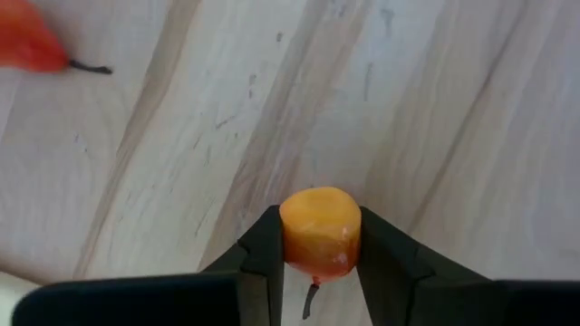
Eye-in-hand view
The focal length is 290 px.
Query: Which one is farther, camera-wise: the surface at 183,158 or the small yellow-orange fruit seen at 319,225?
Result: surface at 183,158
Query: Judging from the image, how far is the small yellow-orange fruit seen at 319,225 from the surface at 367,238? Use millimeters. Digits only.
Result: 14
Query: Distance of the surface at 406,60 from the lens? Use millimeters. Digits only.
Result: 106
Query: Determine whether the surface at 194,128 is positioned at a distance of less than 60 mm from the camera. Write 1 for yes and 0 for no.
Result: 0
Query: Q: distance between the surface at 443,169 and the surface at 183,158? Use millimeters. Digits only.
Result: 98
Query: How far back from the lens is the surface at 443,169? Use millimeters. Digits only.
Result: 108
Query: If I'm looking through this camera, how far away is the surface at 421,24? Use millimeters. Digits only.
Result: 104
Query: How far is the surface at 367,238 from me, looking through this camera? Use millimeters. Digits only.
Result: 84
